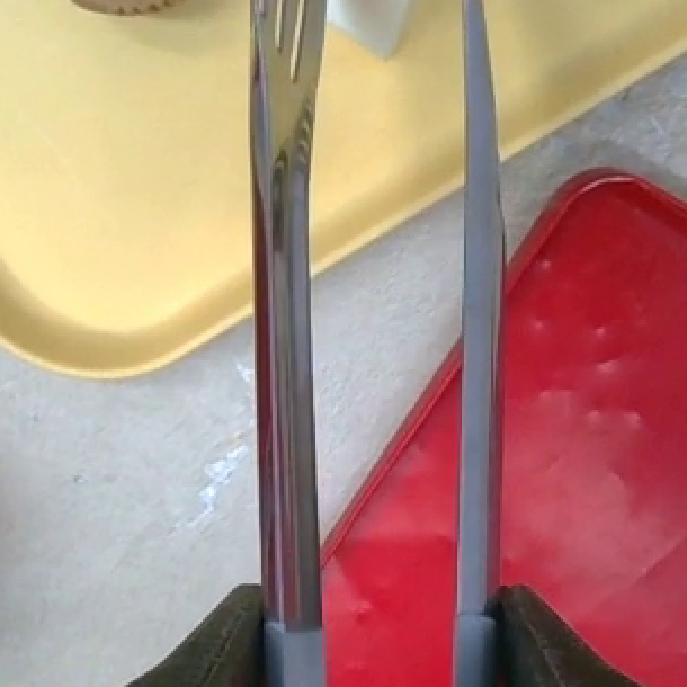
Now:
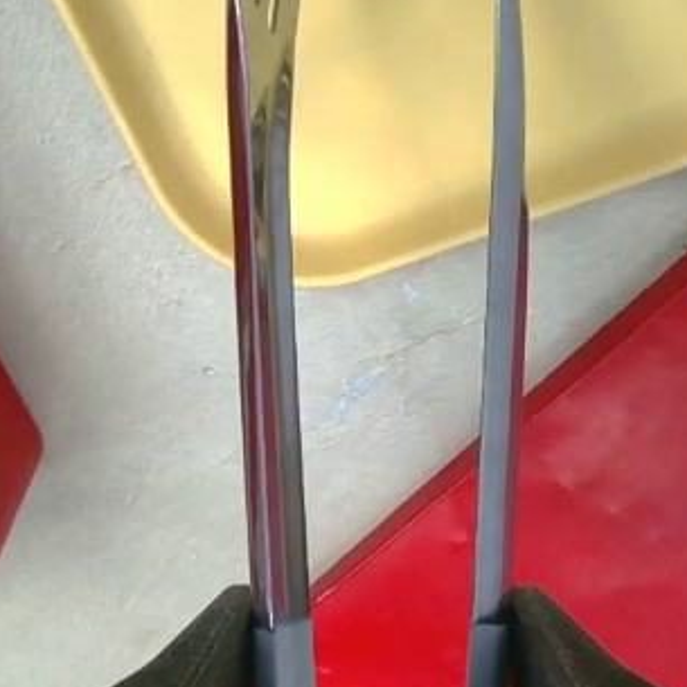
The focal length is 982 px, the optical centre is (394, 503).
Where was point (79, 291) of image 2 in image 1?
out of view
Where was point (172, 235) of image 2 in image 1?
[12, 357]
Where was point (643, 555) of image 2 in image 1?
[554, 597]
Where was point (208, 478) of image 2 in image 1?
[105, 586]
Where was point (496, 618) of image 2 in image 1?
on the gripper
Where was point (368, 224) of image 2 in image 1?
[181, 311]
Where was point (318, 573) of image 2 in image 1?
hidden
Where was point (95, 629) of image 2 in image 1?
out of view
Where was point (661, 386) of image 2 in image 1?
[513, 418]
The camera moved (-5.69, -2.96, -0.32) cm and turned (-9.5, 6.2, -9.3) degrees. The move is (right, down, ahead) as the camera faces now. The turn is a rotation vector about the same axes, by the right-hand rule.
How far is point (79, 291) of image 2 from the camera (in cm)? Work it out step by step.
In image 1: out of view, so can't triangulate
Estimated depth ≈ 22.4 cm
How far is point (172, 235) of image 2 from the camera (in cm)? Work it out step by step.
In image 1: (12, 357)
Lens distortion: small
Corrected for the turn = (12, 357) rotated by (9.5, -6.2, 9.3) degrees = (-91, 97)
Parallax in x = -91 − 172 = -263 px
Pixels from centre = -91 − 394 = -485 px
Depth = (focal length × move right − pixels from centre × move ahead) ÷ parallax = (982 × (-5.69) − (-485) × (-0.32)) ÷ (-263) = (-5587.58 − 155.2) ÷ (-263) = -5742.78 ÷ (-263) = 21.8 cm
